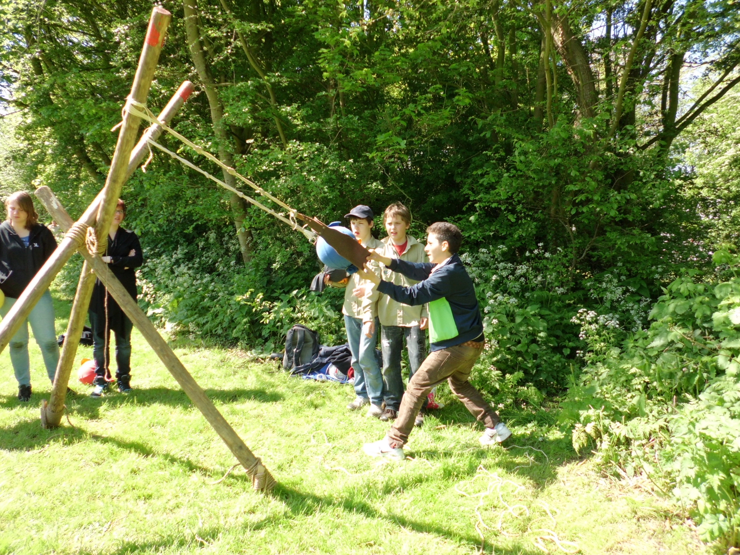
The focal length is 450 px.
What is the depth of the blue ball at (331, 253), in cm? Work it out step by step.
Opposite edges: (336, 221), (336, 269)
Real size ≈ 35.0 cm
Apparent size = 269 − 221 = 48 px
Depth = focal length × real size / apparent size = 450 × 35.0 / 48 = 328.1 cm
